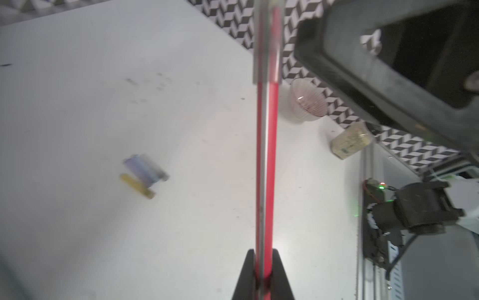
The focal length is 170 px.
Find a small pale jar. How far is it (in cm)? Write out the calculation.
Location: (351, 141)
Endpoints: (343, 131), (358, 151)
Span in pixels = sqrt((358 - 343)**2 + (151 - 131)**2) = 25 px
Real span ~ 6.1 cm
Distance from the camera = focal length * real span / span in pixels = 170 * 6.1 / 25 = 41.5 cm
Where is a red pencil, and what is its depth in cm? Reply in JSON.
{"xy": [267, 161], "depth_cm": 6.6}
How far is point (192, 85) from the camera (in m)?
0.353
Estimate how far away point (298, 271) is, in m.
0.285
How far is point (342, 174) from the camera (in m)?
0.445
